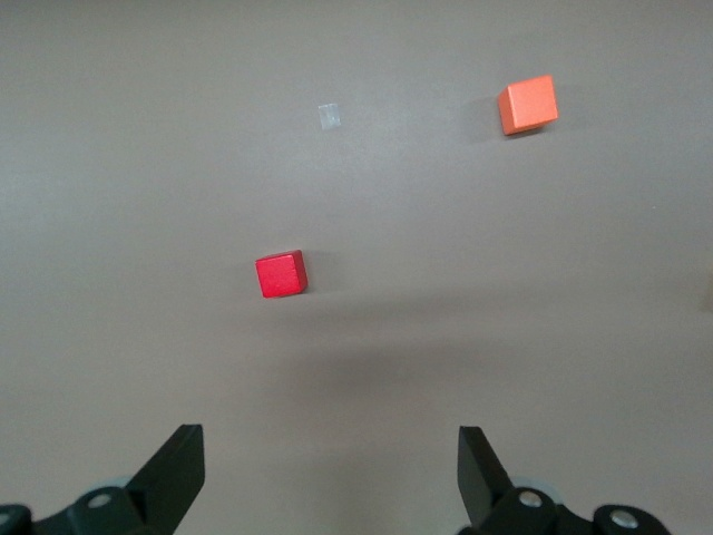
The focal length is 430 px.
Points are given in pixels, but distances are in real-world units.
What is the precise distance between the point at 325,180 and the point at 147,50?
282 mm

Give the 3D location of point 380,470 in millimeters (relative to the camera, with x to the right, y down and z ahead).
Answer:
(29, 284, 616)

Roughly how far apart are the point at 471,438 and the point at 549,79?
1.564ft

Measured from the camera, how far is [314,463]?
62.2cm

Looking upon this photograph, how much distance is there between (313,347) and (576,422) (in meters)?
0.375

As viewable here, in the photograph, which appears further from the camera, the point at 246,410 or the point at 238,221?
the point at 246,410

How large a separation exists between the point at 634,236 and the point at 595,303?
97mm

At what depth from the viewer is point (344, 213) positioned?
0.566 metres

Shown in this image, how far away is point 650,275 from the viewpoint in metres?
0.552

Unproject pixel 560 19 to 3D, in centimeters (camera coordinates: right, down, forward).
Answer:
(24.2, -30.5, 51.5)

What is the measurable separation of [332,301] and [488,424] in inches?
10.81

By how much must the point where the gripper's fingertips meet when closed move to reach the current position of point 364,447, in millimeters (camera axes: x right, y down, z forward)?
(17, 187, 448)

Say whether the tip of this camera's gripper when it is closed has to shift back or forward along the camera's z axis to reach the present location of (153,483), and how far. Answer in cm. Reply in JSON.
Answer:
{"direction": "back", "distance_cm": 5.0}

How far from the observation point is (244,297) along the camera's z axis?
591 mm

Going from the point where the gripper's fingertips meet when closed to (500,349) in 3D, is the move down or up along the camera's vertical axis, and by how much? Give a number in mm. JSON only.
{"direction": "down", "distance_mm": 41}

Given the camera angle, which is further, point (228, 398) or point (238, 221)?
point (228, 398)

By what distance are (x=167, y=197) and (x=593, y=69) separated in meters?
0.564

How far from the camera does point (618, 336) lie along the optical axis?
56.6cm

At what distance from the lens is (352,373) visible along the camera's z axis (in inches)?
23.51

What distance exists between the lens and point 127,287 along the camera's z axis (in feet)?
1.965

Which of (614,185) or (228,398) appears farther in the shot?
(228,398)

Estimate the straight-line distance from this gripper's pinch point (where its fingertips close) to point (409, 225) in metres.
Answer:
0.423

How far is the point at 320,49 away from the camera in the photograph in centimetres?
53.7

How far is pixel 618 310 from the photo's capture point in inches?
22.10

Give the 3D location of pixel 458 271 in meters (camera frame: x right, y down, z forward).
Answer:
(0.129, -0.001, 0.567)
